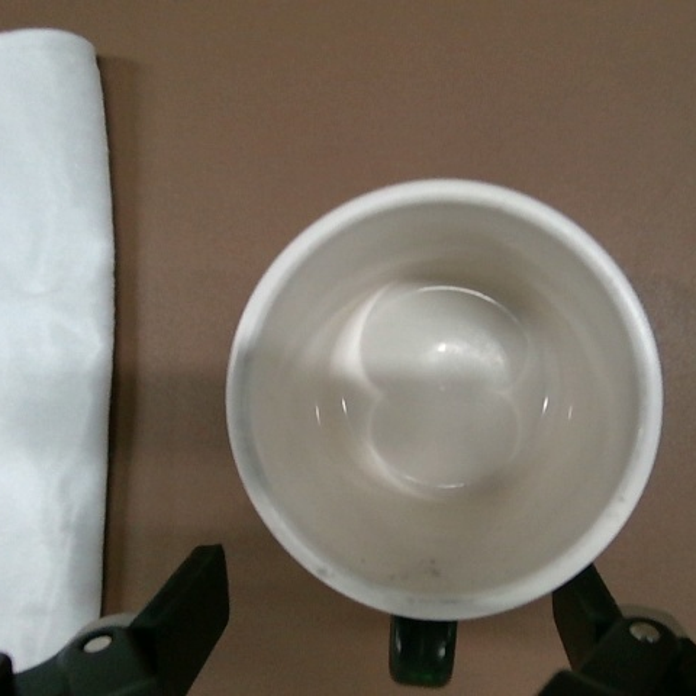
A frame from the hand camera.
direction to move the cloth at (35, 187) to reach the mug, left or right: right
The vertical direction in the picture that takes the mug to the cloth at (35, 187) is up.
